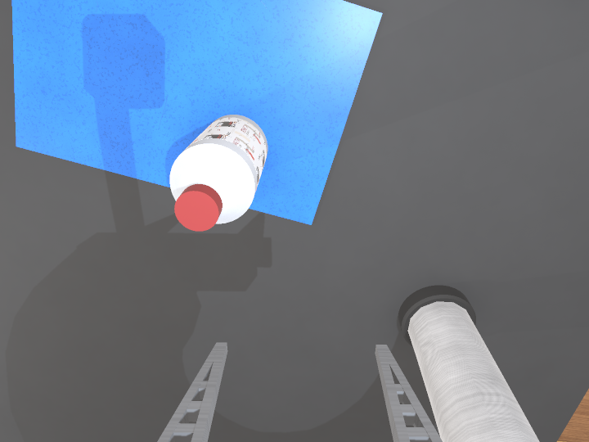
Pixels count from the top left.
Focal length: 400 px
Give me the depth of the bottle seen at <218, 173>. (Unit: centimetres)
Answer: 28.6cm.
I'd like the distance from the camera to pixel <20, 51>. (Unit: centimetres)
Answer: 38.0cm.
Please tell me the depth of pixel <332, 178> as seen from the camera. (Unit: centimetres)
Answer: 42.8cm.
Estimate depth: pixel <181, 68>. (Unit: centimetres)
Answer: 38.2cm.
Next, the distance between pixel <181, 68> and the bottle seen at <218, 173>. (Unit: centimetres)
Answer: 15.8cm.
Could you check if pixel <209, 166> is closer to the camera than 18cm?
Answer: No.
